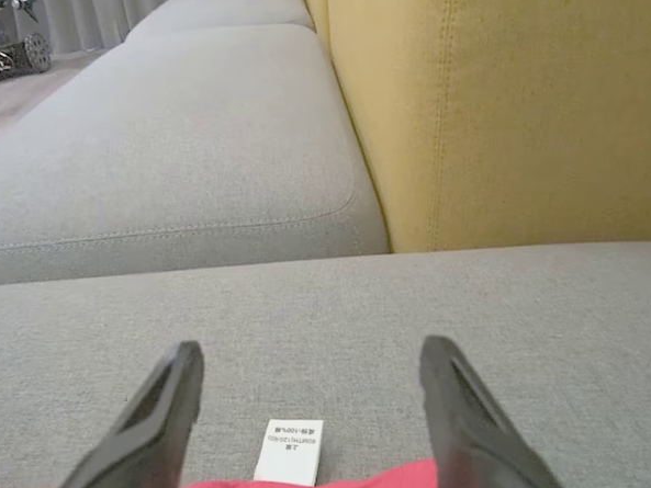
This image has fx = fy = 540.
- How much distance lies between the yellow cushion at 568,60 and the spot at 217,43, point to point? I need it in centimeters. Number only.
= 94.2
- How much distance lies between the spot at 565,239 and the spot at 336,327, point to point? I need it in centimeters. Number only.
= 28.9
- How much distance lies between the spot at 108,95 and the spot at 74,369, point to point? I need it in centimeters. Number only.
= 70.5
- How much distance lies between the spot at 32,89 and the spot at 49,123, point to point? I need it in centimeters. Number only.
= 227.0
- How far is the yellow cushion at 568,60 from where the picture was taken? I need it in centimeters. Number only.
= 43.5
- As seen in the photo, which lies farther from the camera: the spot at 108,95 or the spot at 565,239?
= spot at 108,95
